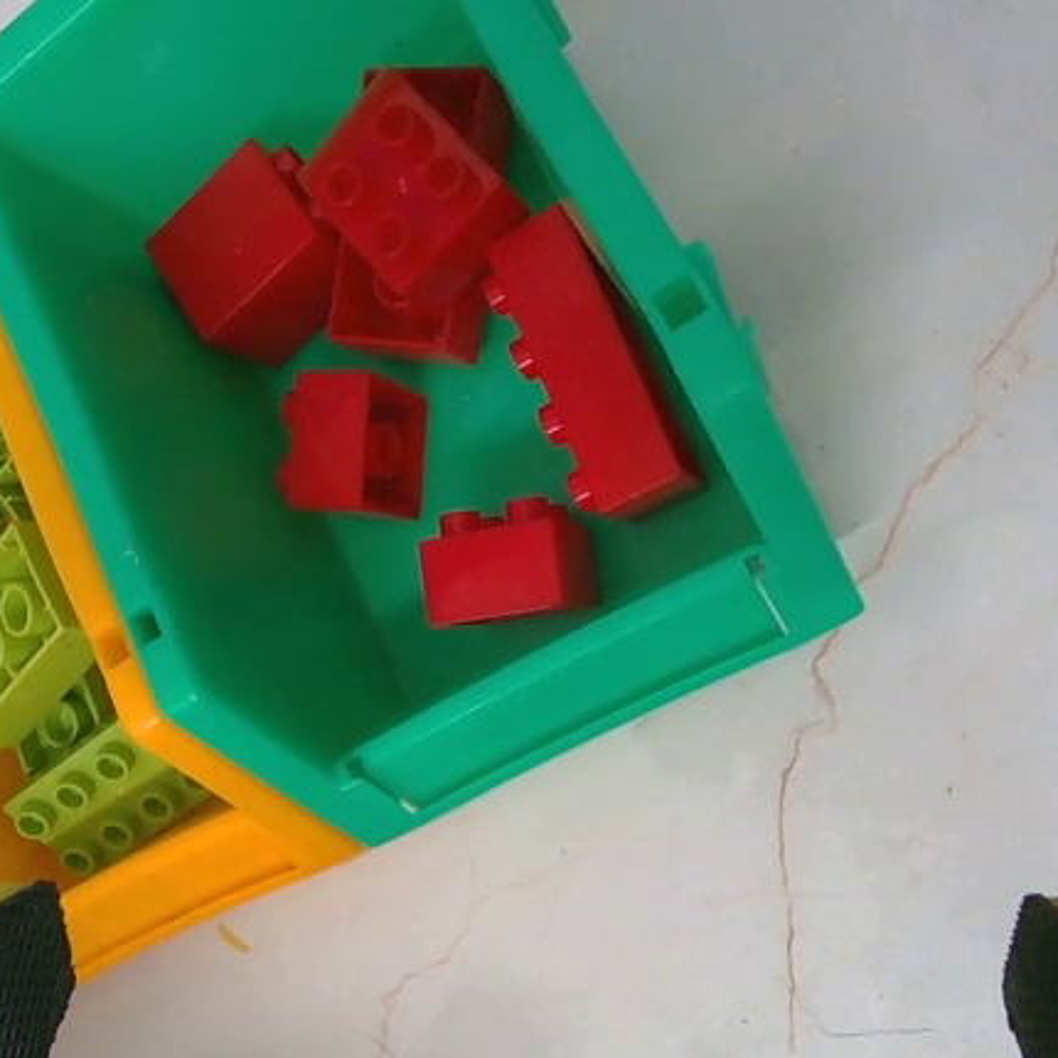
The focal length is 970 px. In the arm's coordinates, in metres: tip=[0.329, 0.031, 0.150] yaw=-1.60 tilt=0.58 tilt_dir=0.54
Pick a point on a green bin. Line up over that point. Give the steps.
Green bin: at (210, 554)
Spot straight below the gripper: (733, 741)
Offset right in the picture ≈ -0.101 m
Offset up in the picture ≈ 0.042 m
Picture right, in the arm's axes = (cos(yaw), sin(yaw)) = (cos(-1.60), sin(-1.60)) = (-0.029, -1.000)
Picture up, in the arm's axes = (-sin(yaw), cos(yaw)) = (1.000, -0.029)
Move = offset right * picture right + offset up * picture up = -0.101 * (-0.029, -1.000) + 0.042 * (1.000, -0.029) = (0.045, 0.100) m
Goal = tip + move = (0.329, 0.031) + (0.045, 0.100) = (0.374, 0.131) m
Distance to move = sqrt(0.045^2 + 0.100^2) = 0.110 m
Lined up before moving (within 0.02 m)? 0.110 >= 0.02, so no
